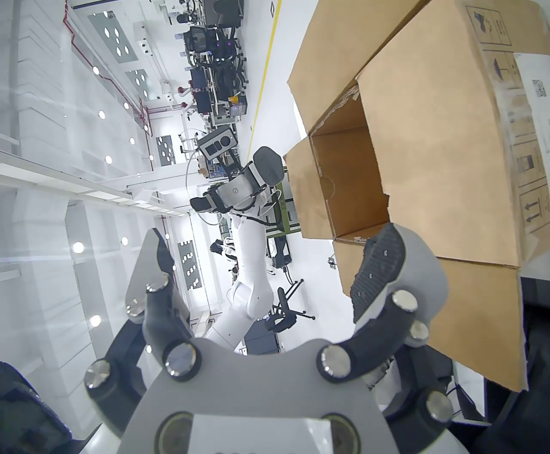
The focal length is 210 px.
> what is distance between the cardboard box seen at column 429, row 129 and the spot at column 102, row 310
~612 cm.
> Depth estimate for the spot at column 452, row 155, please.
~17 cm.
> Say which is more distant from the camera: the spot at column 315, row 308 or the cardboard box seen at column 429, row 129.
The spot at column 315, row 308.
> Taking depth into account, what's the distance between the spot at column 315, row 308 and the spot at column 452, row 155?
~299 cm.
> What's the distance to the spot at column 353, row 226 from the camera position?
~46 cm.
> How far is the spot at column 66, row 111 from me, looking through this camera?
~392 cm.
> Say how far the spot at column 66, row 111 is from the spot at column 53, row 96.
~36 cm.
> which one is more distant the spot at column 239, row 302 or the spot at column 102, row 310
The spot at column 102, row 310.
